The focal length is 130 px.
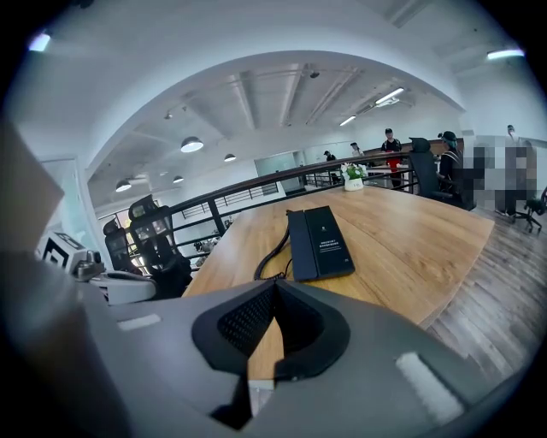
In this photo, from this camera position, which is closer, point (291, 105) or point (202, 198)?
point (202, 198)

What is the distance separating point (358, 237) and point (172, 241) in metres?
1.325

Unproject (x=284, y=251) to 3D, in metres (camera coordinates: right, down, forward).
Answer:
(0.028, 0.101, 0.370)

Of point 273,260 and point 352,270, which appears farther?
point 273,260

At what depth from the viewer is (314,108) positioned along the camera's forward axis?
4270 mm

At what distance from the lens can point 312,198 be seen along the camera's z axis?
0.883 m

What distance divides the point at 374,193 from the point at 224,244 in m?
0.850

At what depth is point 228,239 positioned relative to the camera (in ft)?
1.832

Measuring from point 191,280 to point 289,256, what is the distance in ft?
3.186

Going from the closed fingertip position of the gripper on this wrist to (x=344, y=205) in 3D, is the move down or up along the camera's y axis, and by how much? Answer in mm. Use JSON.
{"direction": "up", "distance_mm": 111}

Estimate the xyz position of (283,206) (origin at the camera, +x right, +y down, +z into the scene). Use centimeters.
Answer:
(5.8, -7.1, 84.6)

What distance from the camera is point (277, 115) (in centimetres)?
477.1

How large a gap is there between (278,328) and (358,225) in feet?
1.275

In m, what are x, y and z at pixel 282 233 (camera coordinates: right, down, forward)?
(0.030, 0.062, 0.480)

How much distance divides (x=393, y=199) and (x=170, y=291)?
147.0cm

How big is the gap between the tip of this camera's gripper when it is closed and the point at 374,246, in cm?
31.6

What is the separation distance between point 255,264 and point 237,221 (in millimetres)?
487

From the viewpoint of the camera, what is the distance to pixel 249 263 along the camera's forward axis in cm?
35.4

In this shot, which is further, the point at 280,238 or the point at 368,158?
the point at 368,158

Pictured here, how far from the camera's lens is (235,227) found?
0.694 metres

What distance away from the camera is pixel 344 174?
77.8cm

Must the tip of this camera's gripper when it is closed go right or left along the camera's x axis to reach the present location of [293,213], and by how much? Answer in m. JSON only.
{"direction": "right", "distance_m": 0.060}

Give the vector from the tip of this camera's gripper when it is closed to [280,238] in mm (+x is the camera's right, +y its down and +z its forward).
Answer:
(29, 21, 345)

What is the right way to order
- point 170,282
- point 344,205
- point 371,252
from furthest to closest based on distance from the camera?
1. point 170,282
2. point 344,205
3. point 371,252

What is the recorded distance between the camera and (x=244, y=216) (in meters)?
0.846

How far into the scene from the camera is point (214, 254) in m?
0.454

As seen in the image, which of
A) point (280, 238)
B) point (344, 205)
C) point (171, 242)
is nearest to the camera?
point (280, 238)
